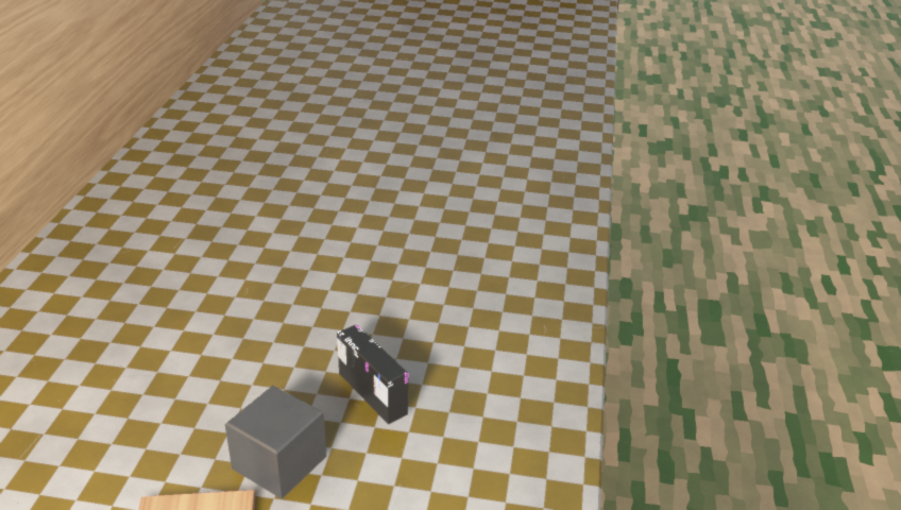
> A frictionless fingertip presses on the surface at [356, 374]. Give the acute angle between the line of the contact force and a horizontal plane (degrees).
0
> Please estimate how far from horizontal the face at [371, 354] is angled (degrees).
1
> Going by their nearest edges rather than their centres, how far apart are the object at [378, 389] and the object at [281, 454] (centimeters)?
5.4
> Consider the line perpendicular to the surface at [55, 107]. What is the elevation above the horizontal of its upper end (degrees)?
0
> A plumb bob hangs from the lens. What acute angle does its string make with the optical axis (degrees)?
55
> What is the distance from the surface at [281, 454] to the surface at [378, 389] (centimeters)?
9.9
